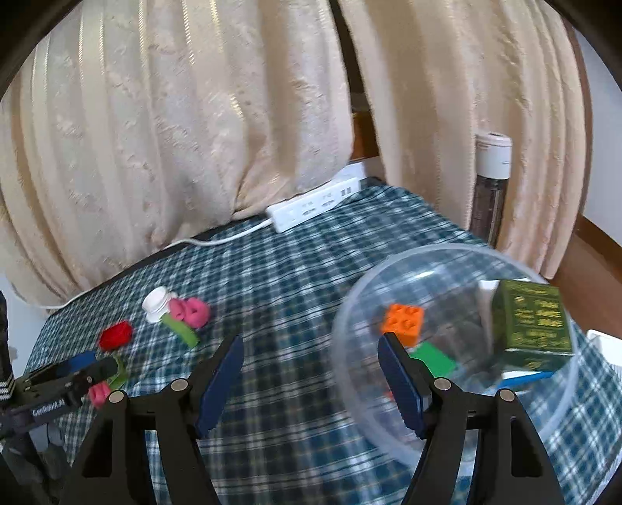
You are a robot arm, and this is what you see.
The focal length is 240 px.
Operator: quick check: the spot at column 241, row 145 or the spot at column 230, row 371 closer to cam?
[A] the spot at column 241, row 145
[B] the spot at column 230, row 371
Robot: B
Operator: If you stretched a string from the spot at column 181, row 188 straight to the spot at column 241, row 145, how long would it be?
[A] 0.136 m
[B] 0.494 m
[C] 0.259 m
[D] 0.071 m
Robot: A
Operator: What's the range from the camera to the spot at column 429, row 403?
[A] 0.042 m
[B] 0.066 m
[C] 0.104 m
Robot: B
Operator: How far is the spot at column 306, row 111 from me, looking through this camera?
[A] 0.157 m
[B] 0.559 m
[C] 0.297 m
Robot: C
Operator: Which is the closer of the two, the spot at column 410, row 89 or the spot at column 234, row 411?
[A] the spot at column 410, row 89
[B] the spot at column 234, row 411
Robot: B
